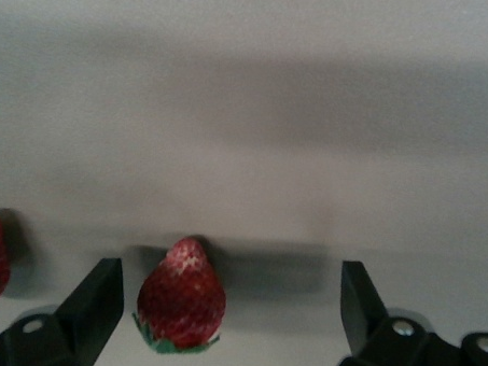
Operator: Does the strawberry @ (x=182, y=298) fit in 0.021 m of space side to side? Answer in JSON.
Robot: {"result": false}
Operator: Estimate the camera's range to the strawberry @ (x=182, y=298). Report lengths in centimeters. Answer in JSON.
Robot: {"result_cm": 14.1}
